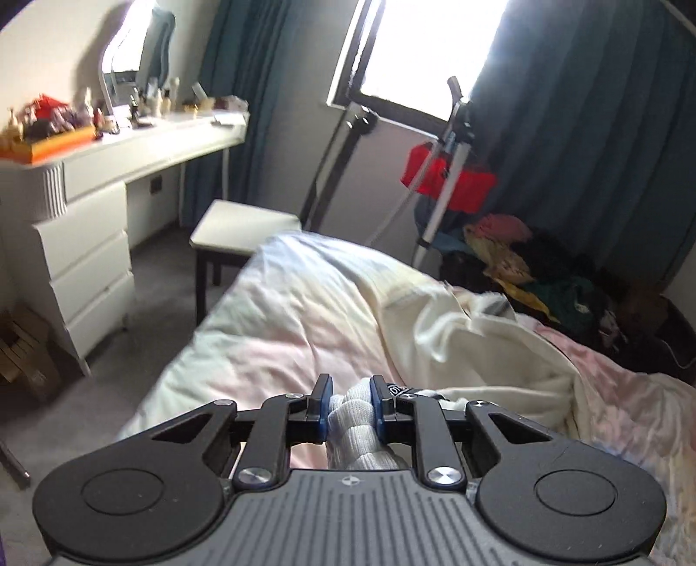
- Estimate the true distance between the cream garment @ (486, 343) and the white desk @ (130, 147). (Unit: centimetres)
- 109.7 cm
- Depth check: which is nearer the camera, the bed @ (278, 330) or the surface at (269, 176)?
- the bed @ (278, 330)
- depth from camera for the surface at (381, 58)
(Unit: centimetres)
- 153.2 cm
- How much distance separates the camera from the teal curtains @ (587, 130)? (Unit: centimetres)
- 119.9 cm
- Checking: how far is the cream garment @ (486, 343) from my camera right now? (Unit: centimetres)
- 44.9 cm
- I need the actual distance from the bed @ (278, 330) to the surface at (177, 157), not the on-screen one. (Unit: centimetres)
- 99.7 cm
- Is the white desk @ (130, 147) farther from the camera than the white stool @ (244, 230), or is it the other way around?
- the white stool
